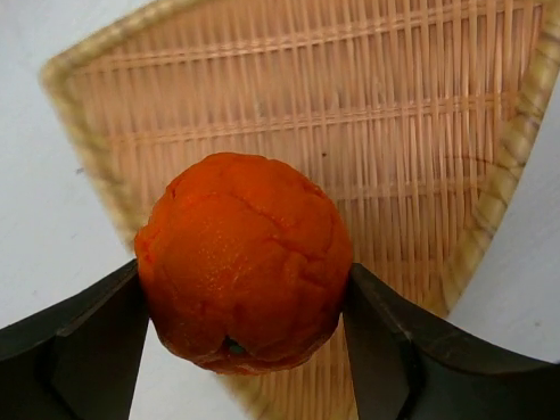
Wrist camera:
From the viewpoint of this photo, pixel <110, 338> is 11 centimetres away.
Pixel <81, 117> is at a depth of 21 centimetres.
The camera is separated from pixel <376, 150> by 21 centimetres.
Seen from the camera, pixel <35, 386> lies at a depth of 7 centimetres.
